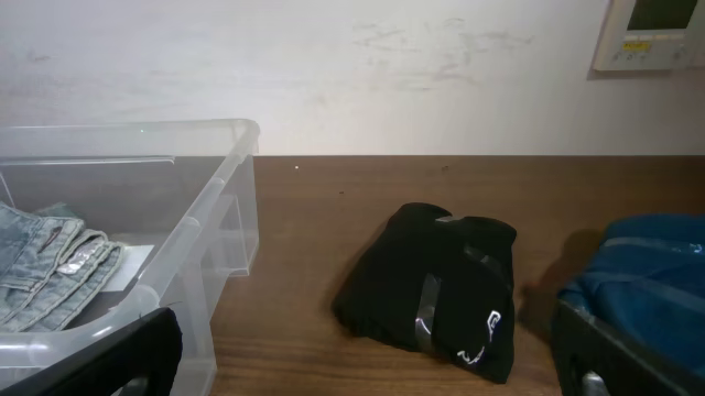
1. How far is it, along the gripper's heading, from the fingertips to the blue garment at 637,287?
About 14.3cm.
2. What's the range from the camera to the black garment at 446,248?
About 31.0cm.
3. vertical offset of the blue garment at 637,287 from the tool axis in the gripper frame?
10.1cm down.
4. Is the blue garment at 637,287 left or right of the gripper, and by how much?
21.5cm right.
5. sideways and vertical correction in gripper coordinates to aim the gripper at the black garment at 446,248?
8.3cm right / 9.8cm down.
